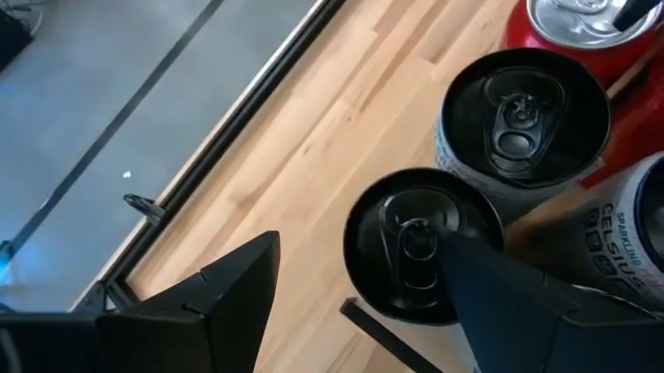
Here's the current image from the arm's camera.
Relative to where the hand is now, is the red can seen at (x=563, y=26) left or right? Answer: Right.
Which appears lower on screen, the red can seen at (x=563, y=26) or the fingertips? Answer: The fingertips.
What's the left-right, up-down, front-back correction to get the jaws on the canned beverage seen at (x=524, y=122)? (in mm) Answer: Right 56 mm, up 37 mm and forward 21 mm.
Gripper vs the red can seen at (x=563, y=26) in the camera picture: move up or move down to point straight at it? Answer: Up.
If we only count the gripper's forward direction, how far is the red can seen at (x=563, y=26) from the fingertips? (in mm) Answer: 77 mm.
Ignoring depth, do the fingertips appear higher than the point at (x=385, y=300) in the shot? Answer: Yes.
